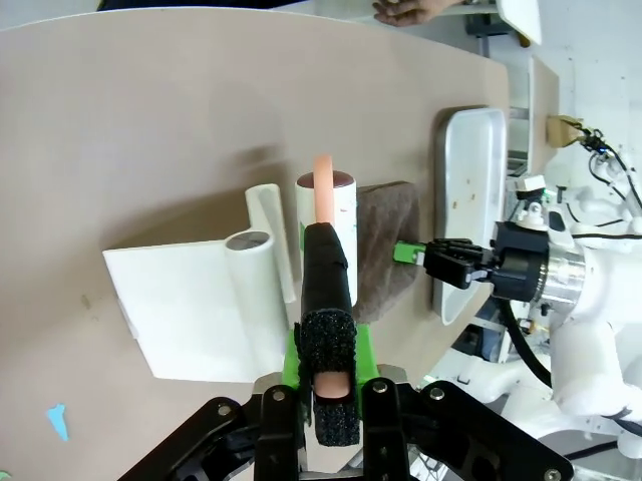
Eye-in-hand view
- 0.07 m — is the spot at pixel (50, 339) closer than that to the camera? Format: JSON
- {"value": false}
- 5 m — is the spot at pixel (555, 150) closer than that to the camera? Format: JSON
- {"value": true}
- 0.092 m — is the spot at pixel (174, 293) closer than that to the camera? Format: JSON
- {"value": false}
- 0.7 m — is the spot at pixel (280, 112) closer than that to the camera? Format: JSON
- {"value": true}
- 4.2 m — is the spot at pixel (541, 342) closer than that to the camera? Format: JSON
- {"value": true}
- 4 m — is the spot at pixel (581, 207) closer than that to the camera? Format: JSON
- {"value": true}
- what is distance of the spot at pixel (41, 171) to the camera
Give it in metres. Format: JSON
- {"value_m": 0.153}
